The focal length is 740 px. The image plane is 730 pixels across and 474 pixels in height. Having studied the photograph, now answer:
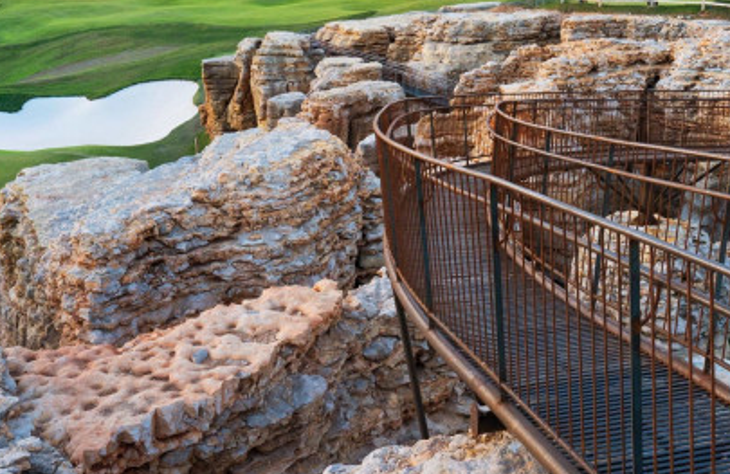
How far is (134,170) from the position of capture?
52.3 feet

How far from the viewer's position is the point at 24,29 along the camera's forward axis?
57976mm

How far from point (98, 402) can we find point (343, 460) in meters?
2.87

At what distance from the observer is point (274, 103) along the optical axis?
85.2ft

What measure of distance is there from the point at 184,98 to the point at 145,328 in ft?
95.2

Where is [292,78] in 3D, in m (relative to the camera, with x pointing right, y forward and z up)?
(-2.74, 28.57, 6.17)

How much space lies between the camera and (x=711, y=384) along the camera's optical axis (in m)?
3.17

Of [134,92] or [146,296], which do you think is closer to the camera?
[146,296]

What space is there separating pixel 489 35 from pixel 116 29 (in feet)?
111

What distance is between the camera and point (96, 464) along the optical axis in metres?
6.99

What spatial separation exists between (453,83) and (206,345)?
19.5 m

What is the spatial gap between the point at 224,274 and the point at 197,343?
2.94 m

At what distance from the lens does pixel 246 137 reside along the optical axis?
13676 mm

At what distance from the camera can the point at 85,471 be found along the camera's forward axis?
271 inches

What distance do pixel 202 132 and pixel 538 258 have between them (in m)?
29.1

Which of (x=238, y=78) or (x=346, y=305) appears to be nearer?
(x=346, y=305)

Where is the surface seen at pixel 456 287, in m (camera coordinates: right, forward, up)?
(0.82, 6.51, -0.43)

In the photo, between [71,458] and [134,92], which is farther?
[134,92]

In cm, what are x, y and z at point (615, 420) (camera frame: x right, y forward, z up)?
(155, 455, -112)

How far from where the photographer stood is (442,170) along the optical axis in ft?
18.6

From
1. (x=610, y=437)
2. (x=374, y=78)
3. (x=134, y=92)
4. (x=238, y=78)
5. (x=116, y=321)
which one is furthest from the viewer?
(x=134, y=92)

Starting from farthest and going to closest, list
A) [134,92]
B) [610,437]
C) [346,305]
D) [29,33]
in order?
[29,33] > [134,92] > [346,305] > [610,437]

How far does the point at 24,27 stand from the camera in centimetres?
5848
